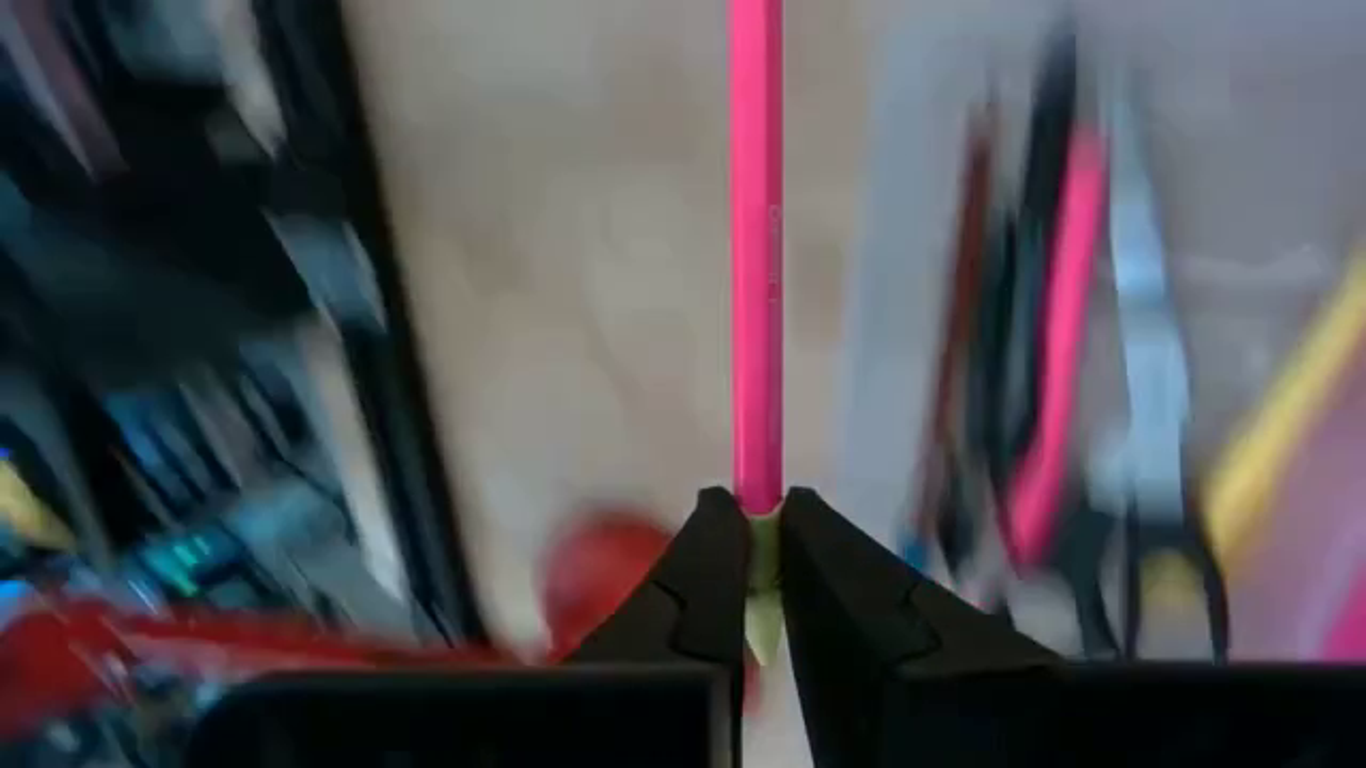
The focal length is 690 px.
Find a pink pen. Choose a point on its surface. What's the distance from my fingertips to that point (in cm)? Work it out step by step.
Where the fingertips would meet: at (752, 512), depth ≈ 11.0 cm
Pink pen: at (1036, 483), depth ≈ 22.5 cm
Forward = object depth - fingertip depth = 22.5 - 11.0 = 11.5 cm
Right of the fingertips ≈ 10.3 cm
Down from the fingertips ≈ 1.1 cm
Straight-line distance = √(forward² + right² + down²) = √(11.5² + 10.3² + 1.1²) = 15.5 cm
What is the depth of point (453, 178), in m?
0.373
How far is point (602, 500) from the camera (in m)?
0.386
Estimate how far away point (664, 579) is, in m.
0.074
